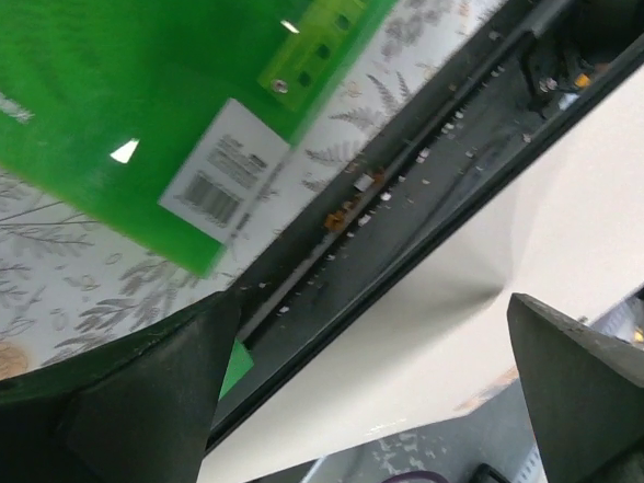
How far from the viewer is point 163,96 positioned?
25.5cm

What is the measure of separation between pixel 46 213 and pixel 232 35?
13.2cm

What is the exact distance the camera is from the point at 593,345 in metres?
0.092

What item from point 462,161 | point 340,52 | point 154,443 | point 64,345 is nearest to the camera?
point 154,443

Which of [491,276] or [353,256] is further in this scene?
[353,256]

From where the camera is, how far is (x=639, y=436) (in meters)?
0.069

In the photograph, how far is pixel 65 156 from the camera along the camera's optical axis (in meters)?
0.238

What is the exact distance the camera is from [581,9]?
1.393 ft

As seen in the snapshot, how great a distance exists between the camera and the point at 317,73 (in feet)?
0.957

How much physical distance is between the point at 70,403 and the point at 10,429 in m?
0.011

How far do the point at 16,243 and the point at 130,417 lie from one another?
0.187 metres

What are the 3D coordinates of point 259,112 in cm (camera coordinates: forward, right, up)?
(27.7, -3.5, 7.4)

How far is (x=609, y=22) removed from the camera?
1.321 ft

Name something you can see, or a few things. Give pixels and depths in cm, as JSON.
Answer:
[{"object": "board", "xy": [623, 195], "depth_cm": 12.0}]

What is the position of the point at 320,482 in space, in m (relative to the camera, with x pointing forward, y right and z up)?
(0.383, -0.001, -0.196)

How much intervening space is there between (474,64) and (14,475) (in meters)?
0.413

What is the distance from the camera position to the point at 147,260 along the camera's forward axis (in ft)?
0.897

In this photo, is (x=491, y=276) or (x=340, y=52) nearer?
(x=491, y=276)
